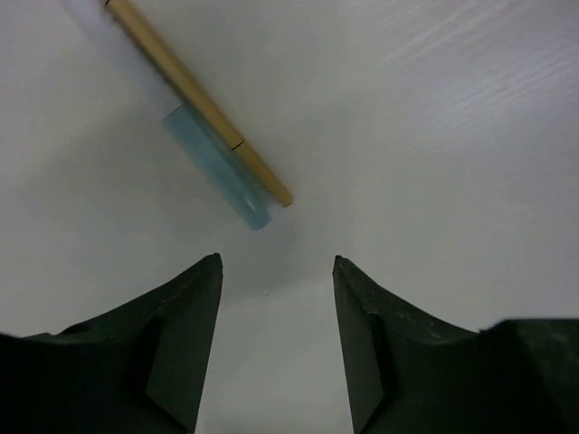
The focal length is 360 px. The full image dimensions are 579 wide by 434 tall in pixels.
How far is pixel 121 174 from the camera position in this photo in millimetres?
183

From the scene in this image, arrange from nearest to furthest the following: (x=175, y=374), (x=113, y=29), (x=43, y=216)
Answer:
1. (x=175, y=374)
2. (x=113, y=29)
3. (x=43, y=216)

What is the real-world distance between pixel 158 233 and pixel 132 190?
0.029 meters

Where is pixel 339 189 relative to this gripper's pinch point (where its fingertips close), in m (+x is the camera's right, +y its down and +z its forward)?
(0.031, -0.033, 0.033)

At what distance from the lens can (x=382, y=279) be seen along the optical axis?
8.43 inches

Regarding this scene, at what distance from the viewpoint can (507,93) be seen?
153 mm

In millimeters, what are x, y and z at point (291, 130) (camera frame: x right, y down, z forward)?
(-1, -41, 167)

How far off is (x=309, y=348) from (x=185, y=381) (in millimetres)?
162

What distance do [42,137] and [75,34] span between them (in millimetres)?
56

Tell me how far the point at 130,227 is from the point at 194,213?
4.0 centimetres

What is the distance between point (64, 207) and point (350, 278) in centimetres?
16.9

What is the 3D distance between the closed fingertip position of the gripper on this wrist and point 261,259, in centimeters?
6.2

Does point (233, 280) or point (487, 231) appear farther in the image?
point (233, 280)

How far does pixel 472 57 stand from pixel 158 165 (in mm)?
152

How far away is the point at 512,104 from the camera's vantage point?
0.510 feet

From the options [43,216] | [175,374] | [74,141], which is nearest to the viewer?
[175,374]

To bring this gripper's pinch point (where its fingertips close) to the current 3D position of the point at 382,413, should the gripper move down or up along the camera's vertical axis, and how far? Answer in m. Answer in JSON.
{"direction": "down", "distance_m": 0.022}

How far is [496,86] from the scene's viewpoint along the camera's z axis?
152 millimetres

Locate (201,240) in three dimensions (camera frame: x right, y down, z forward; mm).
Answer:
(-53, 14, 204)

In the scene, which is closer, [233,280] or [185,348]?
[185,348]

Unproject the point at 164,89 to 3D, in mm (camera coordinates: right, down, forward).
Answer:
(-57, -57, 156)

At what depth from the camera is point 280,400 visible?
0.290 m

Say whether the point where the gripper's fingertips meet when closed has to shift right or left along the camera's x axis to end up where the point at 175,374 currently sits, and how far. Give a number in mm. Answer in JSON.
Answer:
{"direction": "left", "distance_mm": 25}

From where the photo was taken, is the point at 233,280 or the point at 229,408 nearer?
the point at 233,280

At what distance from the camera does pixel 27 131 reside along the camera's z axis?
0.565 feet

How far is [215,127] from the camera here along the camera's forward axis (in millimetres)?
165

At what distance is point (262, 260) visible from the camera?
0.210 metres
